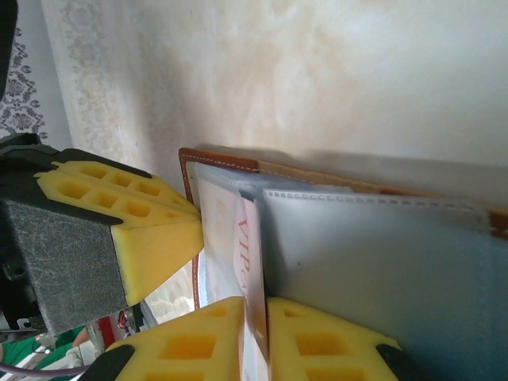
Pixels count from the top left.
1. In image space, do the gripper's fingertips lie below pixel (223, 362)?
No.
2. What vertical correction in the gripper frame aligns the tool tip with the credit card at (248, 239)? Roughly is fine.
You'd move 0.02m up.
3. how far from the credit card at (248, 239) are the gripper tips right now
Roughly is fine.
0.02m, roughly.
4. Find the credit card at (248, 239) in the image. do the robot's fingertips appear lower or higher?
In the image, the robot's fingertips appear lower than the credit card at (248, 239).
